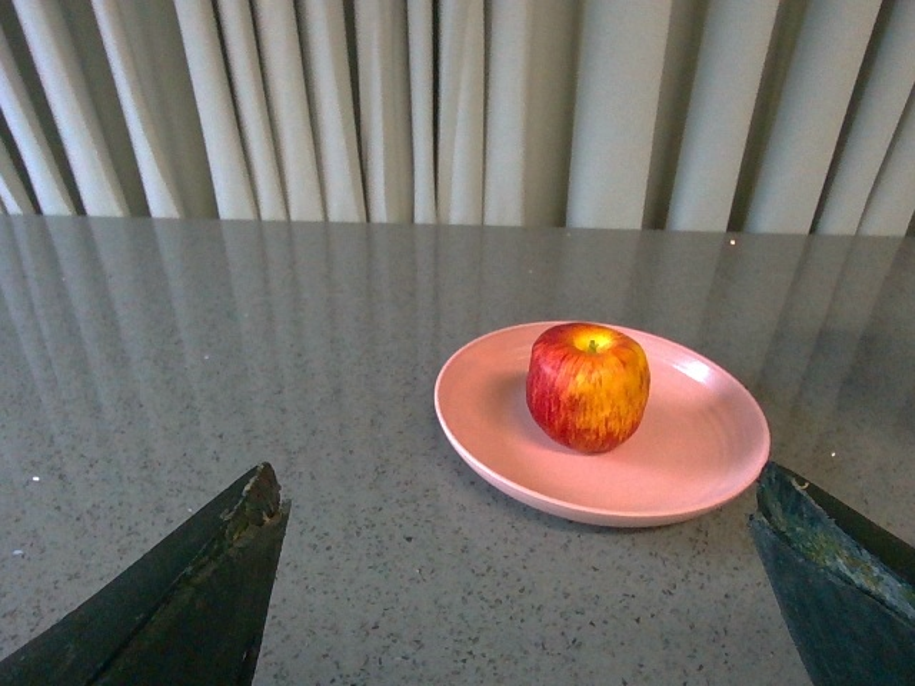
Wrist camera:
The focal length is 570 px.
Input: will need to grip the apple at (589, 378), how wide is it
[cm]
Output: 6.5 centimeters
Input: What distance separates the apple at (589, 378) from the camera? [cm]
Output: 29.6 centimeters
Input: Camera distance of the plate at (696, 450)? [cm]
Output: 33.0 centimeters
